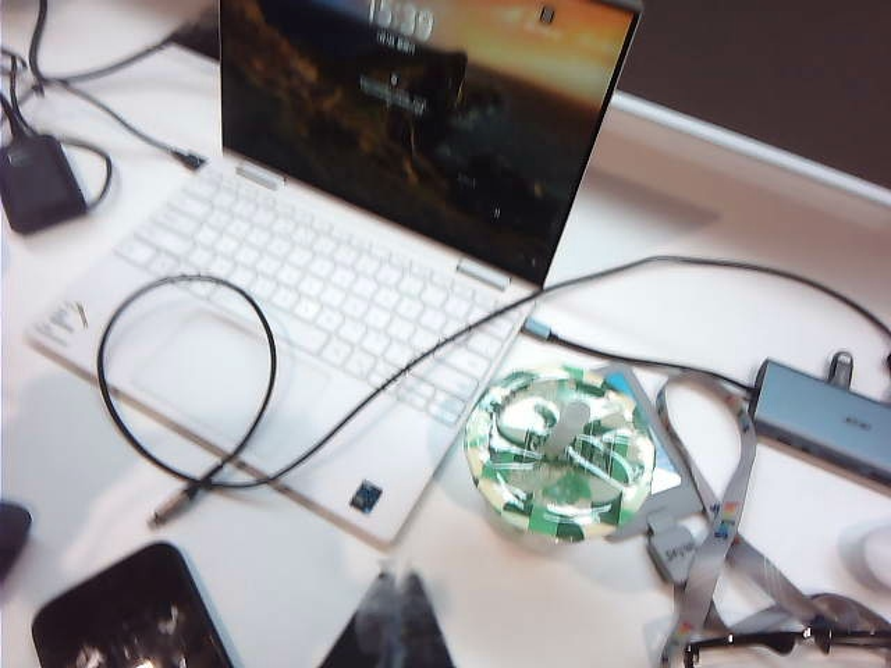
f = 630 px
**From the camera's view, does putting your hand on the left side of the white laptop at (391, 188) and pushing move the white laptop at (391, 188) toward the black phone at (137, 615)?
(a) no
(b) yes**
(a) no

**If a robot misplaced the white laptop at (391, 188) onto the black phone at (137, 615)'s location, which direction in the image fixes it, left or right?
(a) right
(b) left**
(a) right

